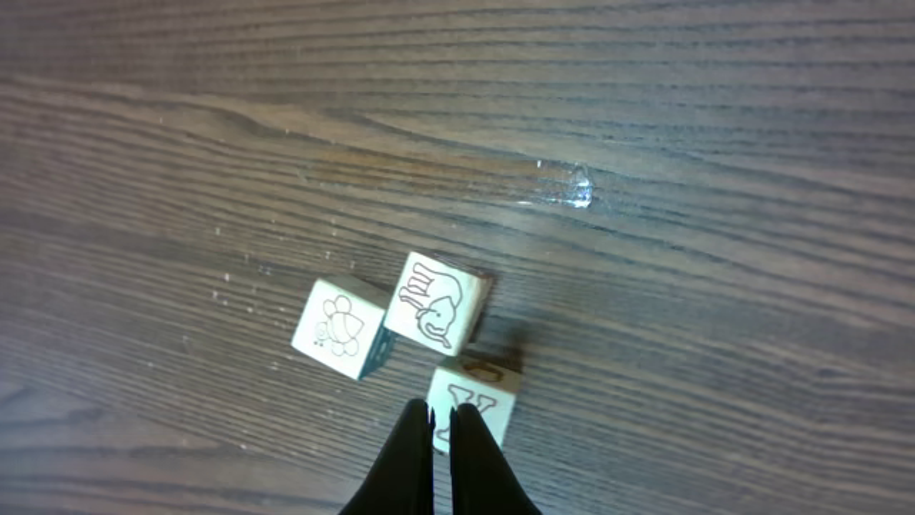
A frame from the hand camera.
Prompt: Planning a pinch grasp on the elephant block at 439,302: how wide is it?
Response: 0.032 m

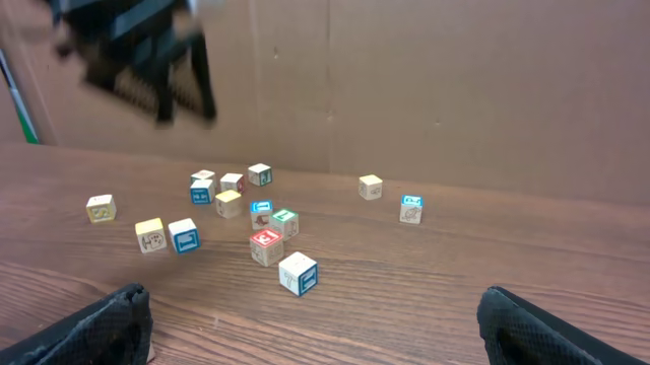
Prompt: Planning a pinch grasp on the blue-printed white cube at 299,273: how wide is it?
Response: 0.044 m

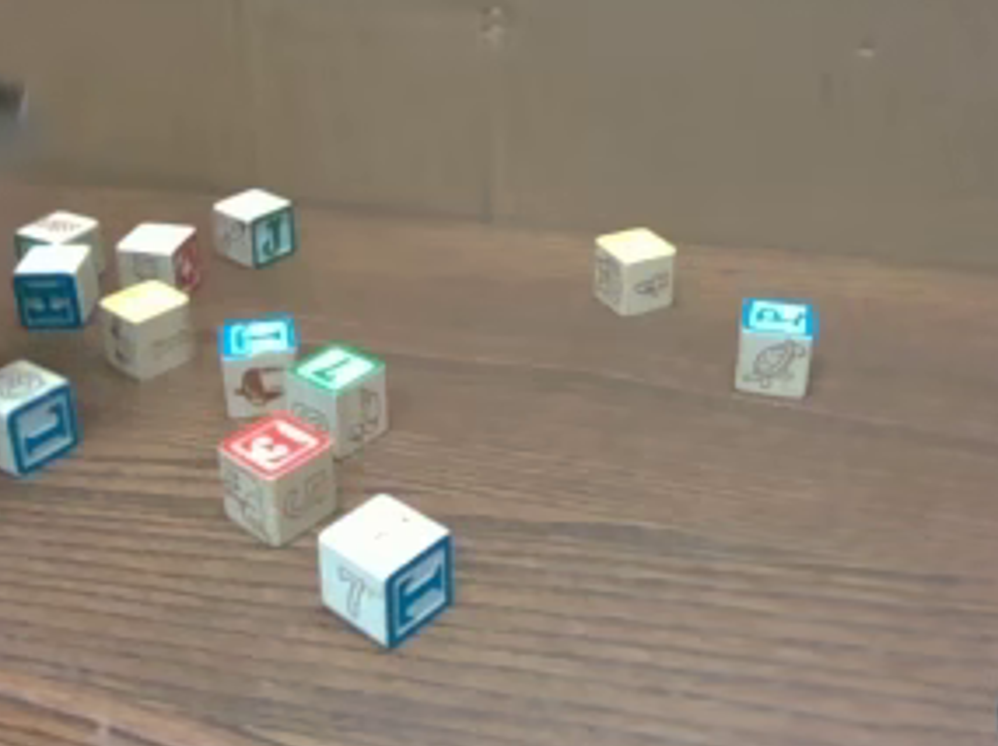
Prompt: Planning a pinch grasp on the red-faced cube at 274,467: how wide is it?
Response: 0.041 m

